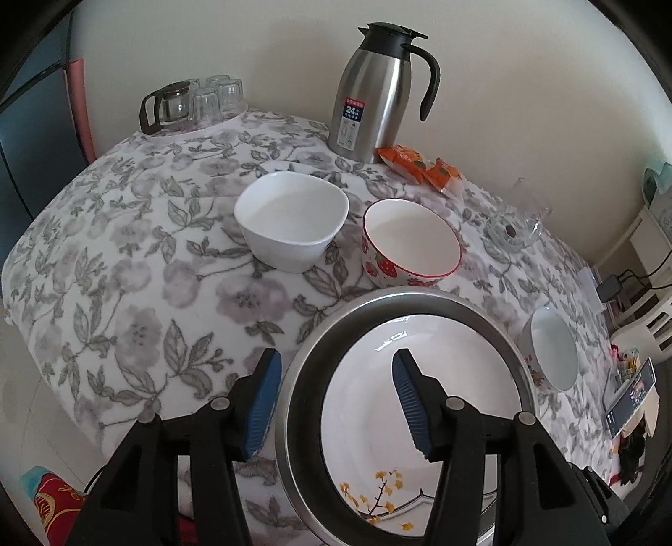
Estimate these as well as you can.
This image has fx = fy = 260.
Which one is closer up, the point at (157, 305) or the point at (305, 179)? Return JSON. -> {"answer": "point at (157, 305)"}
Which is the more distant of the point at (494, 356) and the point at (494, 115)? Return JSON. -> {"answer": "point at (494, 115)"}
From the camera's viewpoint, is the point at (438, 294) closer in than the point at (413, 481)? Return JSON. -> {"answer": false}
